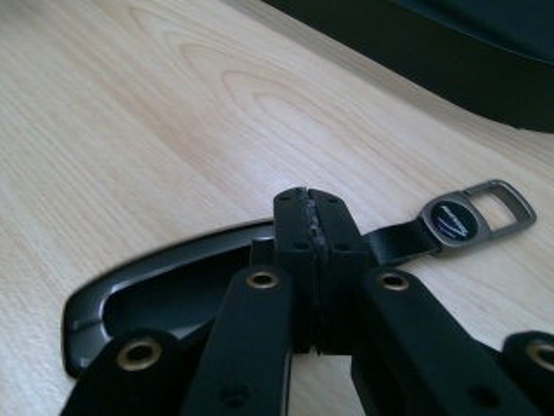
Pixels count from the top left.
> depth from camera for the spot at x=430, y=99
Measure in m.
0.169 meters
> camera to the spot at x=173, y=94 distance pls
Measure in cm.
16.6 centimeters
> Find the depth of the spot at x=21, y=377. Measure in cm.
10.3 centimeters
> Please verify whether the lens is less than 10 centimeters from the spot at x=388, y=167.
no
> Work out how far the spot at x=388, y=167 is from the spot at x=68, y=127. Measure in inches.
5.1 inches
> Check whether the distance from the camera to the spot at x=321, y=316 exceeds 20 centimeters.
no
